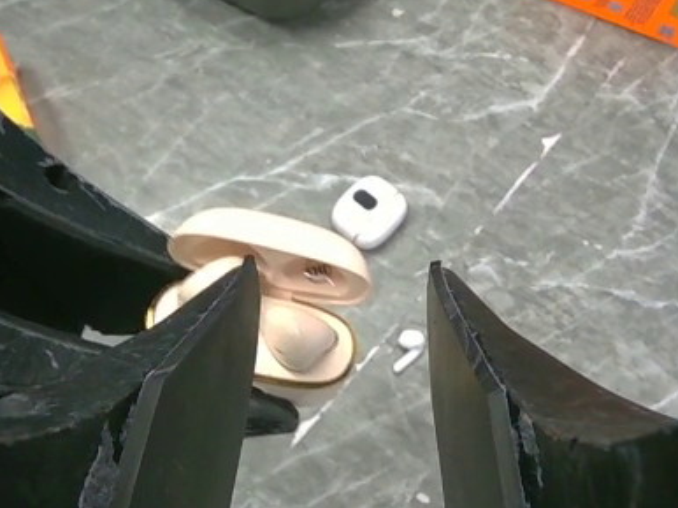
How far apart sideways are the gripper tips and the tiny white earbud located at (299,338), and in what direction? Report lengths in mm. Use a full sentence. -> The off-center distance of the tiny white earbud located at (299,338) from the gripper centerline is 11 mm to the left.
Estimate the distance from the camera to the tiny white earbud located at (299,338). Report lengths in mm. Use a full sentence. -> Measured from the camera, the tiny white earbud located at (299,338) is 171 mm away.
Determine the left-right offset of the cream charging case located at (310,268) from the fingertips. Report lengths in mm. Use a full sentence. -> I need to move sideways to line up with the cream charging case located at (310,268), and the move is 9 mm to the left.
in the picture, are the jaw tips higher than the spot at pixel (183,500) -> Yes.
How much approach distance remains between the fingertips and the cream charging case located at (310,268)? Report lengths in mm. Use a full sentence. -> Along where the gripper points, the separation between its tips and the cream charging case located at (310,268) is 18 mm.
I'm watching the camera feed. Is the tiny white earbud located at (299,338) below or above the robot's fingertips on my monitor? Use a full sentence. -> In the image, the tiny white earbud located at (299,338) is below the robot's fingertips.
